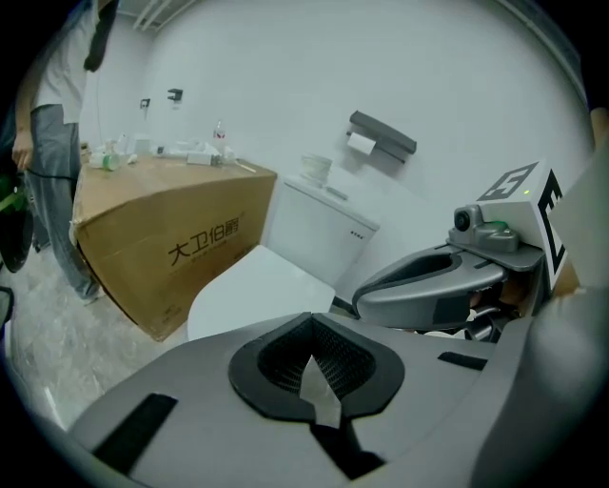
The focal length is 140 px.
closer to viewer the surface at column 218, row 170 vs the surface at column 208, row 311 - the surface at column 208, row 311
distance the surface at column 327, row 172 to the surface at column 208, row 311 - 554 millimeters
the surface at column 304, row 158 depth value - 425 millimeters
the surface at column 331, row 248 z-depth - 500 millimeters
